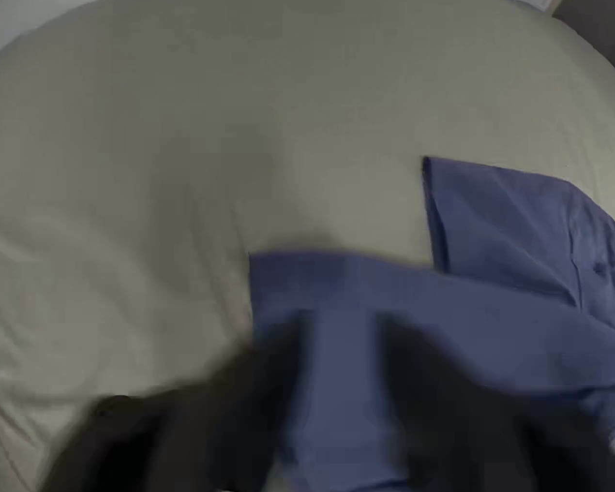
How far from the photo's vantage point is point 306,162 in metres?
0.22

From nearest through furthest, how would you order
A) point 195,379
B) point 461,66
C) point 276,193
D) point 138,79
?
1. point 195,379
2. point 276,193
3. point 138,79
4. point 461,66

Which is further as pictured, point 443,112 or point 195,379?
point 443,112

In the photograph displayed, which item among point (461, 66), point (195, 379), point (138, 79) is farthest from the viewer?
point (461, 66)

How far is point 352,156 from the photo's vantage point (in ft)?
0.75

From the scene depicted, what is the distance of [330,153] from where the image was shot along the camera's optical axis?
0.748 feet

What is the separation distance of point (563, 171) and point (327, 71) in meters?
0.33

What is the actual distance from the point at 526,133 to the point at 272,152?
31.8 cm

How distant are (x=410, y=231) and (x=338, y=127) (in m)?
0.12

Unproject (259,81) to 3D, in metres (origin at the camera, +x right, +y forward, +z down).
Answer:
(-0.056, 0.251, -0.170)

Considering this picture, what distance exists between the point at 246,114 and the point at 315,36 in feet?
0.54

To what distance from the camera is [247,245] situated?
0.661 ft

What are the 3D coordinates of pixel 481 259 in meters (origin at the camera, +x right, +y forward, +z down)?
(0.143, 0.198, 0.016)

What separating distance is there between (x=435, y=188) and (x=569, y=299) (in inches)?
6.75

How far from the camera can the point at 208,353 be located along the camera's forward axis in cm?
17.8

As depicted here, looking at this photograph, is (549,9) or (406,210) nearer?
(406,210)

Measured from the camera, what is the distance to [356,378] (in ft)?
0.55

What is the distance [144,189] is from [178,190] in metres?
0.03

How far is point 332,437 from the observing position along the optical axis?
5.95 inches

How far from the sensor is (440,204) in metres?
0.22

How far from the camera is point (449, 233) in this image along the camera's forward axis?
208mm

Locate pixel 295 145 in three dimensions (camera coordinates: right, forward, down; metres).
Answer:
(-0.012, 0.229, -0.087)

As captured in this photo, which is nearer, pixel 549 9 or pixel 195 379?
pixel 195 379
